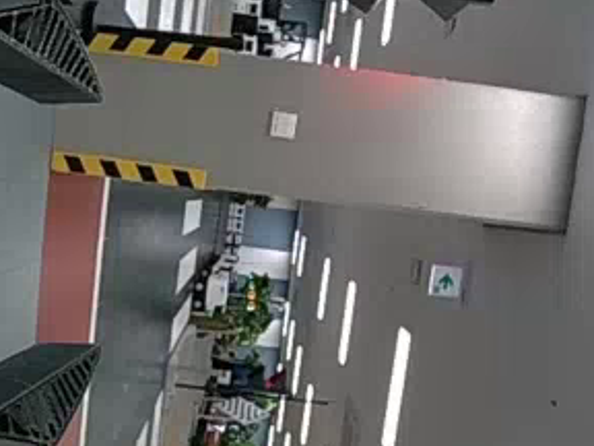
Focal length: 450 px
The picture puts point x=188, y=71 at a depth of 2.19 meters.
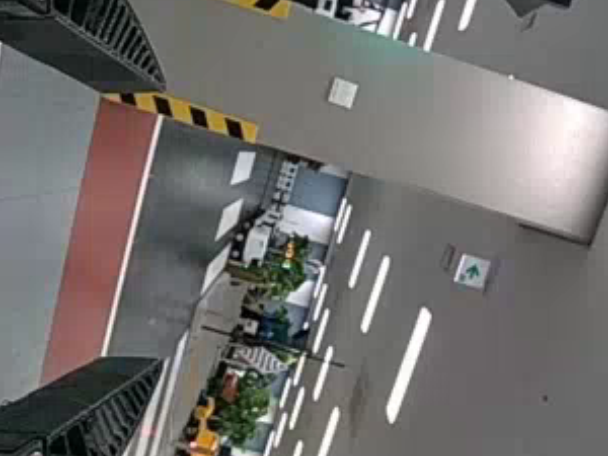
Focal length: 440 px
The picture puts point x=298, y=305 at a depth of 8.21 meters.
